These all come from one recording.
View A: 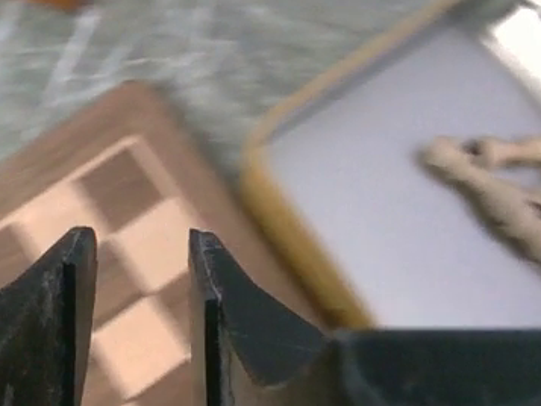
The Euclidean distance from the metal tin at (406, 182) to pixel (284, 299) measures 9 cm.
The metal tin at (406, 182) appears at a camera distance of 32 cm.
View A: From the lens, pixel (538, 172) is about 33 cm away.
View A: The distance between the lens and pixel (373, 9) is 34 cm.
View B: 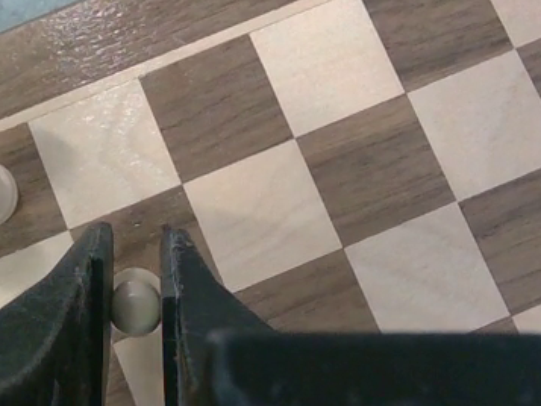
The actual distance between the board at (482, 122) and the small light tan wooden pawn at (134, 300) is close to 10 cm.
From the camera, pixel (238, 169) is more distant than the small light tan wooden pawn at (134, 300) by 3 cm.
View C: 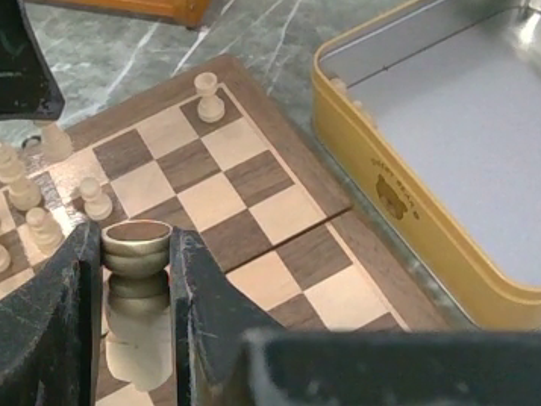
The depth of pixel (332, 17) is 49 cm.
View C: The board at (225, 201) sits 38 cm from the camera.
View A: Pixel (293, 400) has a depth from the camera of 4 cm.
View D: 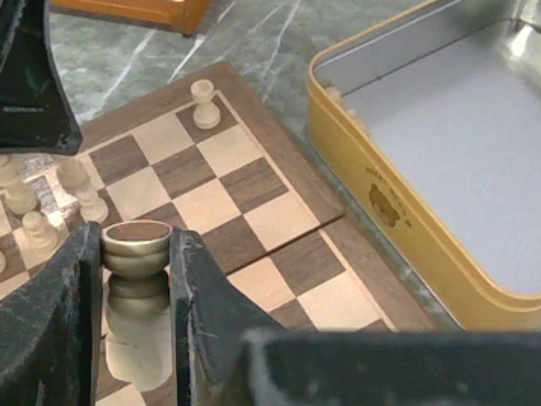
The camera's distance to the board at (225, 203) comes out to 38 cm.
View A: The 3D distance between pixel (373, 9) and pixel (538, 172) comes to 11 cm.
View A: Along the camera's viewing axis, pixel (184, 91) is 32 cm out.
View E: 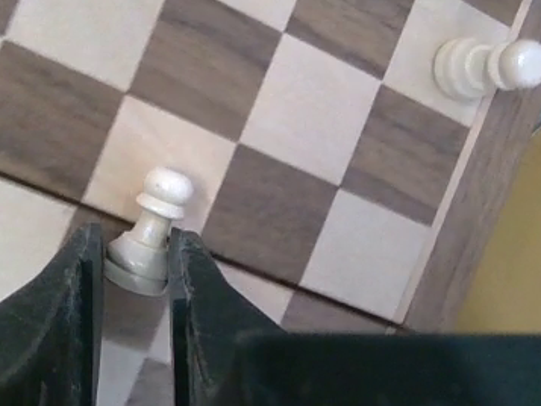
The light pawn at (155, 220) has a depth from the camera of 15 cm.
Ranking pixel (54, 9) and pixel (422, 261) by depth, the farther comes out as pixel (422, 261).
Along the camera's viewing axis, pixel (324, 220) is 18 cm out.
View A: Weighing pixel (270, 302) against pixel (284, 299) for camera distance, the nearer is pixel (270, 302).
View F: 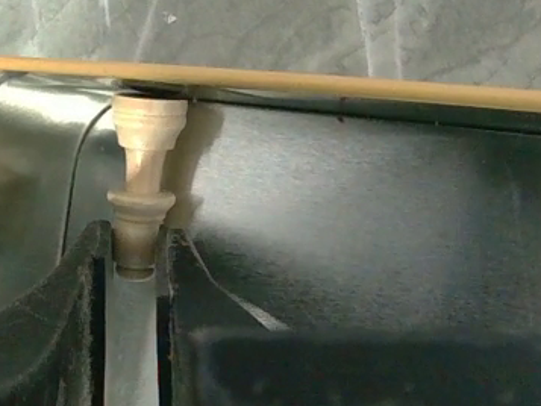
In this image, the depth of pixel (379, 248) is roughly 14 cm.
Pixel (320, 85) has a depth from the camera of 12 cm.
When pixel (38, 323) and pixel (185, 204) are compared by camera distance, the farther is pixel (185, 204).
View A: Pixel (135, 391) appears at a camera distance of 26 cm.
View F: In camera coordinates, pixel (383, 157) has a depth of 14 cm.
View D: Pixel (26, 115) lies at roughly 31 cm from the camera.
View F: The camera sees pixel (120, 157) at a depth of 15 cm.
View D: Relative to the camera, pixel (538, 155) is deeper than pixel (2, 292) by 7 cm.
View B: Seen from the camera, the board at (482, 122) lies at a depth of 17 cm.
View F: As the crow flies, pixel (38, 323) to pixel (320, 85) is 6 cm.
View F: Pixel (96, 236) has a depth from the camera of 14 cm.
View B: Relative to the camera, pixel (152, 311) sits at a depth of 14 cm.
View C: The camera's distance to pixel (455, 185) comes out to 40 cm.
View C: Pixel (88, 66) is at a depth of 48 cm.
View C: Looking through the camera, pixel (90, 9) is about 51 cm away.
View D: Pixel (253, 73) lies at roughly 47 cm from the camera.
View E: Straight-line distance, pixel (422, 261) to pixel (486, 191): 3 cm.
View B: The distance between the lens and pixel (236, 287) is 16 cm.
